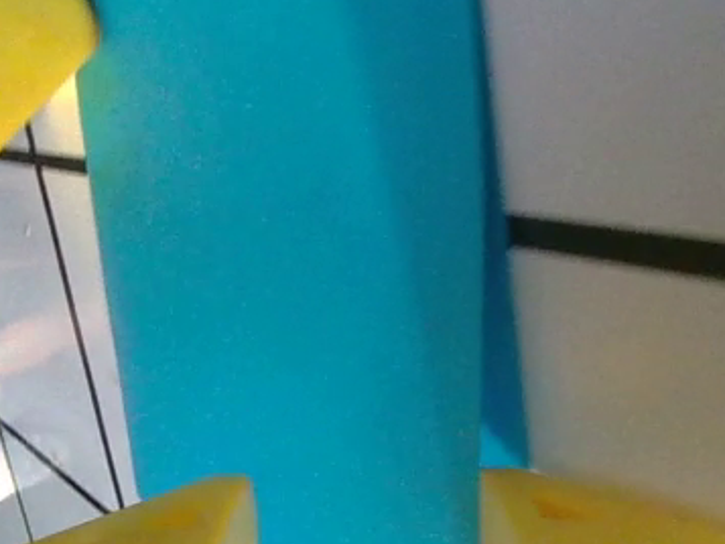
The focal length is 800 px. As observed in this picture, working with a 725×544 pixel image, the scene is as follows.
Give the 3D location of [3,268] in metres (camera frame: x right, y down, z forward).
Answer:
(-0.101, -0.001, 0.223)

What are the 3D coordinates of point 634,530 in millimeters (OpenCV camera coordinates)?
(25, 24, 75)

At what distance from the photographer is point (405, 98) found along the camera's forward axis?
3.54 inches

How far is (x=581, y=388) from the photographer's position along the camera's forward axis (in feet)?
0.28

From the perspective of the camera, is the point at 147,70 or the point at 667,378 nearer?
the point at 667,378

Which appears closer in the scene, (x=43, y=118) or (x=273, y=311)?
(x=273, y=311)

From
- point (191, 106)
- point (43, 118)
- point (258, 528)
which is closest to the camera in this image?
point (191, 106)

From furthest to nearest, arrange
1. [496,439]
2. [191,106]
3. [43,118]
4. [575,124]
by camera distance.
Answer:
[43,118], [191,106], [496,439], [575,124]

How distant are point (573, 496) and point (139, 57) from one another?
9.4cm

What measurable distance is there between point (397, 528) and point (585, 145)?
6.4cm

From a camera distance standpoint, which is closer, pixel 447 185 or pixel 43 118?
pixel 447 185

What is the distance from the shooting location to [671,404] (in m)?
0.08

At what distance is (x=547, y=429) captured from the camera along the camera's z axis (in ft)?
0.30

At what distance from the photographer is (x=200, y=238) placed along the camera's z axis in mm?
132

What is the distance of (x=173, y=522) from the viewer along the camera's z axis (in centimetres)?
7.9

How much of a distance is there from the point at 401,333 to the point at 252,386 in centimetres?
4.0

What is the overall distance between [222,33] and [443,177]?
4.3 cm

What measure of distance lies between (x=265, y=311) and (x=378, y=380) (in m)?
0.03

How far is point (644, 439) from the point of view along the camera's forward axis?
83 millimetres

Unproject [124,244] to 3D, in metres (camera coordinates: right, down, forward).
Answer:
(-0.045, -0.005, 0.151)

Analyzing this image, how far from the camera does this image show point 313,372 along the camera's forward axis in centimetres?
11.9

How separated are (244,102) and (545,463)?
6.2 cm

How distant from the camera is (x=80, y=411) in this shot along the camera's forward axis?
212 millimetres
